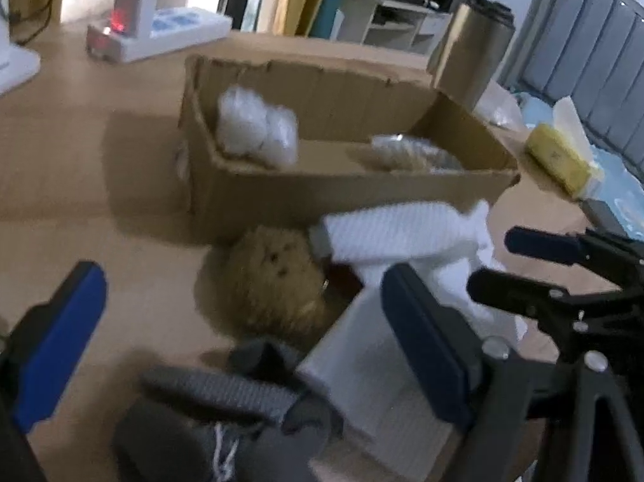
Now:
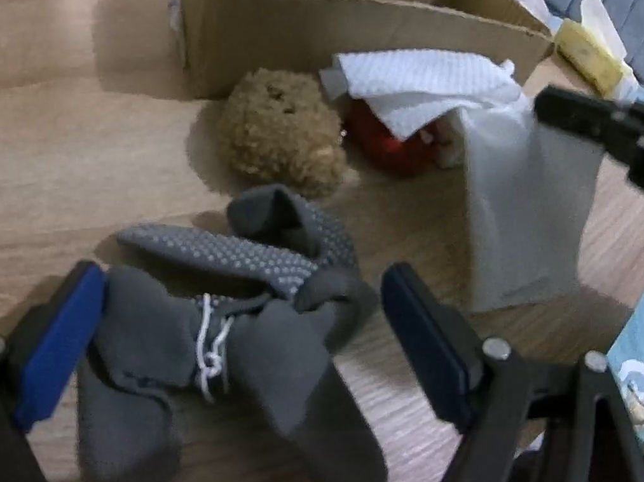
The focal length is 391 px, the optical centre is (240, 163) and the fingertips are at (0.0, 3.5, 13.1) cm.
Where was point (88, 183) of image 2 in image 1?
[111, 323]
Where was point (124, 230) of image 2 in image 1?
[145, 373]
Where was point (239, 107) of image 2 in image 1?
[241, 267]
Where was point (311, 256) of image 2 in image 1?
[293, 389]
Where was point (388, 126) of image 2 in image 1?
[363, 280]
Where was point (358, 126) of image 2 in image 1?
[339, 273]
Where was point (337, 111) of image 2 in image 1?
[322, 269]
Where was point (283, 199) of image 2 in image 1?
[271, 349]
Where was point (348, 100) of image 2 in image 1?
[331, 263]
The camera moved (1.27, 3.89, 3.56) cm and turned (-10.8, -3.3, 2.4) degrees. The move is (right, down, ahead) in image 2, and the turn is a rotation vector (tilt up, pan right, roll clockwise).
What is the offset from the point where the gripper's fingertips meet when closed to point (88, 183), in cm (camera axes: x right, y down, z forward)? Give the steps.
In image 1: (111, 323)
Lens distortion: too large to triangulate
Estimated depth ≈ 15.4 cm
Right of the camera ≈ -6.3 cm
Down from the camera ≈ 0.8 cm
Offset = (right, down, depth) - fingertips = (-6.3, 0.8, 15.4) - (0.0, 3.5, 13.1) = (-6.3, -2.7, 2.3) cm
Between the fingers? no
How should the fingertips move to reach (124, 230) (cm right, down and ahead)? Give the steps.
In image 1: (145, 373)
Lens distortion: too large to triangulate
Estimated depth ≈ 12.8 cm
Right of the camera ≈ -4.0 cm
Down from the camera ≈ 2.3 cm
Offset = (right, down, depth) - fingertips = (-4.0, 2.3, 12.8) - (0.0, 3.5, 13.1) = (-4.0, -1.2, -0.3) cm
Between the fingers? maybe
